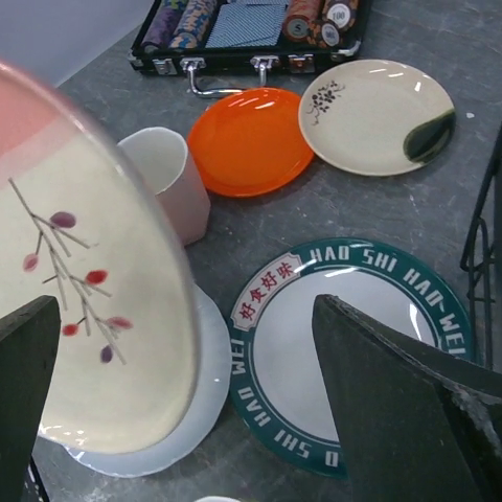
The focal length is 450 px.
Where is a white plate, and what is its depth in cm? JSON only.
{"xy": [375, 114], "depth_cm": 47.5}
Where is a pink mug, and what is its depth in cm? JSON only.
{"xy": [157, 151], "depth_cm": 43.7}
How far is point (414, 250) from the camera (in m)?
0.409
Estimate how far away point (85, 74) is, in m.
0.681
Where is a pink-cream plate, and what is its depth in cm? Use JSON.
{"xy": [21, 219], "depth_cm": 18.4}
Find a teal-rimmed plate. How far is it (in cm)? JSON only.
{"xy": [354, 269], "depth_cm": 40.6}
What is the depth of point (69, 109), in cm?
14.1
